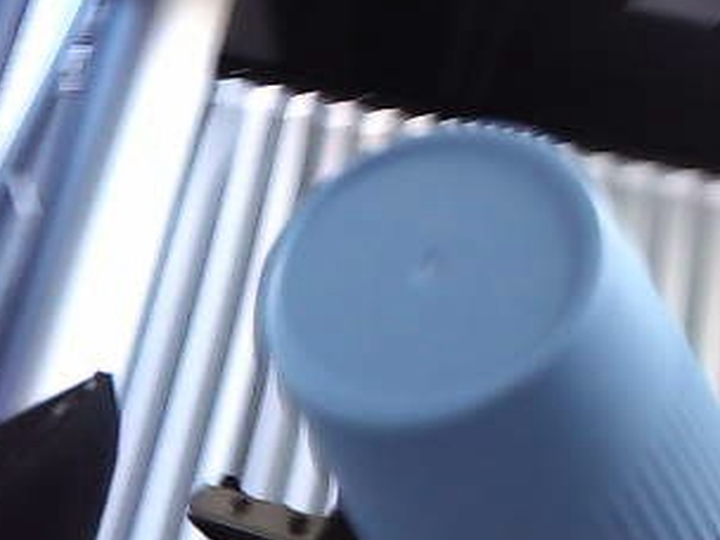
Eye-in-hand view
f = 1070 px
How far is pixel column 425, row 275 from me, looking through this camera?
a) 6.8 in b) 4.8 in
a
Give me the range from the camera to pixel column 581, row 330.
a) 6.3 in b) 12.9 in
a
Pixel column 285, row 261 is how far from the camera?
a) 7.3 in b) 12.4 in c) 4.3 in
a
distance pixel column 316, row 294 and pixel column 503, row 512
a) 2.7 in b) 1.8 in c) 4.2 in
b
How far is pixel column 425, row 275 from pixel column 581, row 330, in inches?
1.1 in
For this image, determine the depth of pixel column 316, row 294.
a) 4.4 in b) 11.4 in c) 7.1 in d) 2.7 in
c
In this photo, does pixel column 576, row 342 lie less than 4 in from the point the shot was taken from?
a) No b) Yes
a
